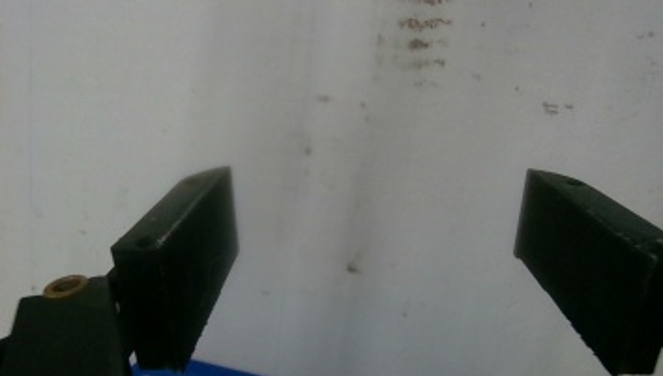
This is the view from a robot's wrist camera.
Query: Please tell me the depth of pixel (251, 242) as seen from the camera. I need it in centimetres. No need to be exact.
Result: 25 centimeters
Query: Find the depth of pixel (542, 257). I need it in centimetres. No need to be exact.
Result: 9 centimeters
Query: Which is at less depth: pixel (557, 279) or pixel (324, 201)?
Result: pixel (557, 279)
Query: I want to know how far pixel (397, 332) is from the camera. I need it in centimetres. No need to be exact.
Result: 25 centimeters
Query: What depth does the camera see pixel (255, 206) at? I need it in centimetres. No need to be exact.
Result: 25 centimeters
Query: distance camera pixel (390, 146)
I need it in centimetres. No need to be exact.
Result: 23 centimeters
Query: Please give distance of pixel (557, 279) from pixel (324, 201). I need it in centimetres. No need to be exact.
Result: 17 centimeters
